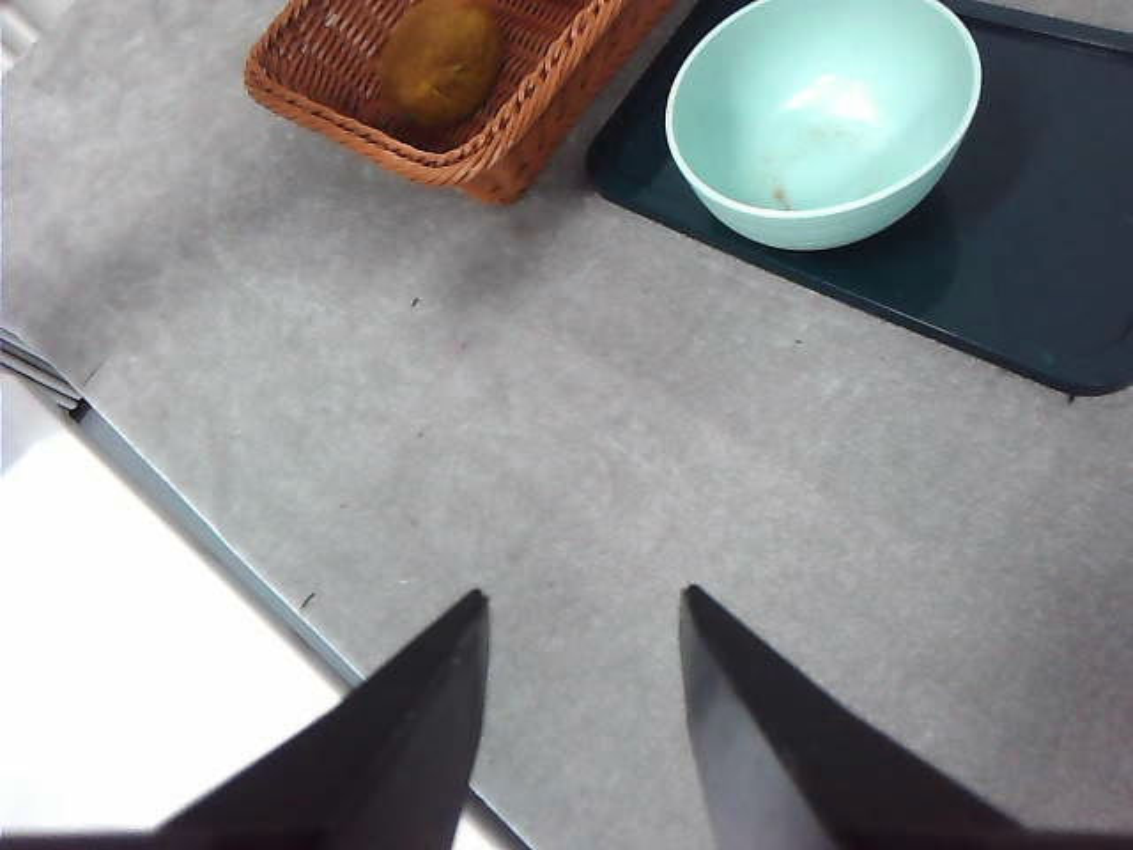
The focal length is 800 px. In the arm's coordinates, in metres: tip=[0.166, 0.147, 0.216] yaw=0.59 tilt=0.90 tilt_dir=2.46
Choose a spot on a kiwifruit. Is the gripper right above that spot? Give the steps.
Kiwifruit: pixel (445, 59)
Going straight down, the gripper lands at: (769, 744)
Gap right in the image ≈ -0.121 m
Gap up in the image ≈ 0.324 m
Image right, in the arm's axes = (cos(yaw), sin(yaw)) = (cos(0.59), sin(0.59)) = (0.831, 0.556)
Image up, in the arm's axes = (-sin(yaw), cos(yaw)) = (-0.556, 0.831)
Move = gap right * image right + gap up * image up = -0.121 * (0.831, 0.556) + 0.324 * (-0.556, 0.831) = (-0.281, 0.202) m
Goal = tip + move = (0.166, 0.147) + (-0.281, 0.202) = (-0.115, 0.349) m
Length of the move = sqrt((-0.281)^2 + 0.202^2) = 0.346 m
Lined up (within 0.02 m)? 0.346 >= 0.02, so no
